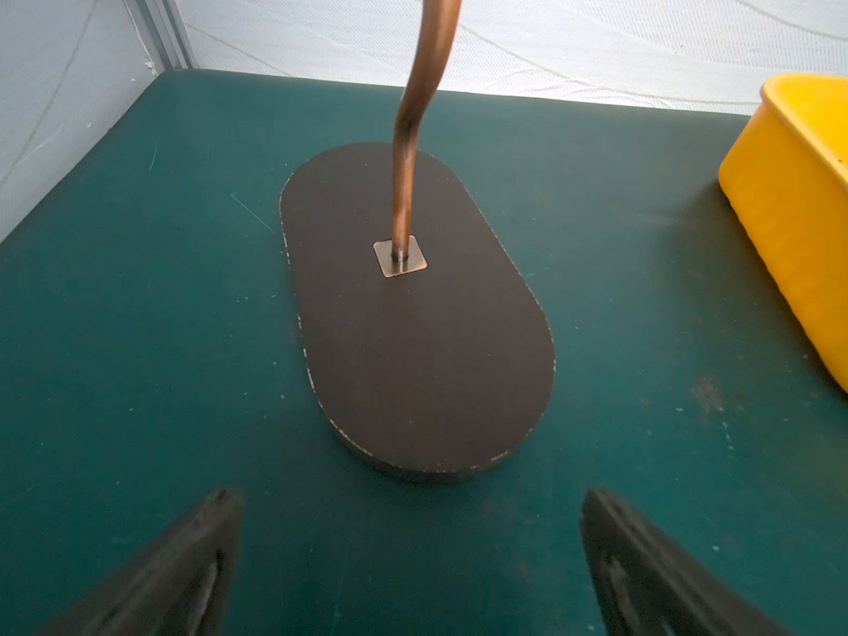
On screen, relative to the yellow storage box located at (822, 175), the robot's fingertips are lower.
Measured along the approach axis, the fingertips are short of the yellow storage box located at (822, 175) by 5.4in.
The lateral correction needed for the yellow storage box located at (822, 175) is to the right.
